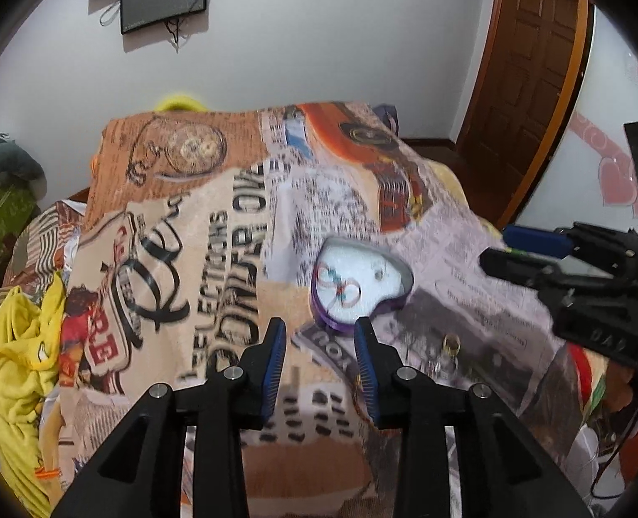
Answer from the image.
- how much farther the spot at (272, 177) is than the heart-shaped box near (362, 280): 77 mm.
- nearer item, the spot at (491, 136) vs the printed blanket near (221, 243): The printed blanket near (221, 243).
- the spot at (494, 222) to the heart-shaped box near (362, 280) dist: 1555 mm.
